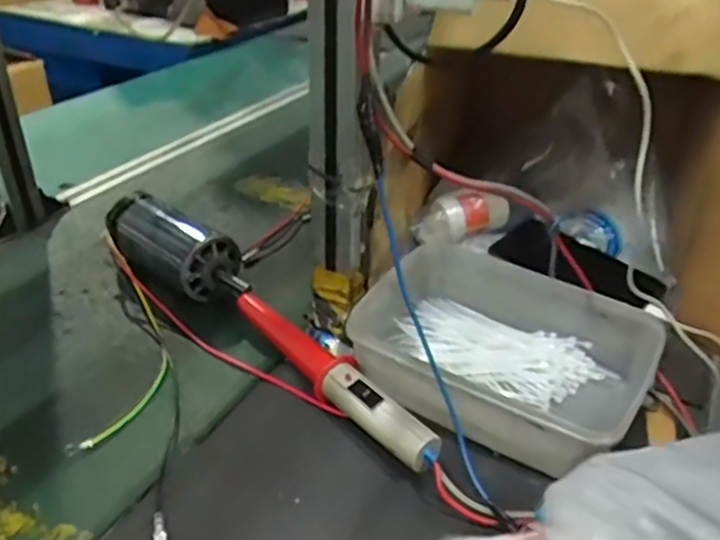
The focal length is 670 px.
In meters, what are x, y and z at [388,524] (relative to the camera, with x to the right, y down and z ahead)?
(0.019, 0.172, 0.456)

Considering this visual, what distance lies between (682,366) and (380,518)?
1.014ft

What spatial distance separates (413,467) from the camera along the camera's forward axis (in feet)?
1.517

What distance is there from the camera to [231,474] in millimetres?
487

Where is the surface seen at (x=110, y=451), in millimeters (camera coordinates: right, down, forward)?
(-185, 135, 501)

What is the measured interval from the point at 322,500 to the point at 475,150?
44.0 centimetres

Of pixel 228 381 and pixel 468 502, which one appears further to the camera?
pixel 228 381

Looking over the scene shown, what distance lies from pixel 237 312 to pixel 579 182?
1.249ft

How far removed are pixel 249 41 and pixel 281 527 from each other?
1212mm

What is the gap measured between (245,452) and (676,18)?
461 mm

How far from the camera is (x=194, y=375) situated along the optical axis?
575 mm

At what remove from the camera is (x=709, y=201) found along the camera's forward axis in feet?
2.029

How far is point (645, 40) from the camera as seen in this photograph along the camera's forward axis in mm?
603

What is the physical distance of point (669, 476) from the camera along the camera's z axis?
310 mm

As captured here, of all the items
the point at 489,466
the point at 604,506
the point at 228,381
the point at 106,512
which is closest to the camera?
the point at 604,506

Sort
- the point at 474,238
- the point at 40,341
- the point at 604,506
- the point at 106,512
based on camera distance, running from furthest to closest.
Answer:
the point at 474,238, the point at 40,341, the point at 106,512, the point at 604,506

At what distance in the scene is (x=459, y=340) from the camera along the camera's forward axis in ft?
1.958

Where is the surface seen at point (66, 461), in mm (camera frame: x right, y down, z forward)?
(-215, 141, 494)

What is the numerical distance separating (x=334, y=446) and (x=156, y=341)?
0.214 metres

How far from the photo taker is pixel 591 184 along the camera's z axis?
2.333ft

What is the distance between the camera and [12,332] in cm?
62.8

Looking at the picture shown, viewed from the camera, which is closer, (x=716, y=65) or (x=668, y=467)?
(x=668, y=467)

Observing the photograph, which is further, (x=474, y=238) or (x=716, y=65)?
(x=474, y=238)
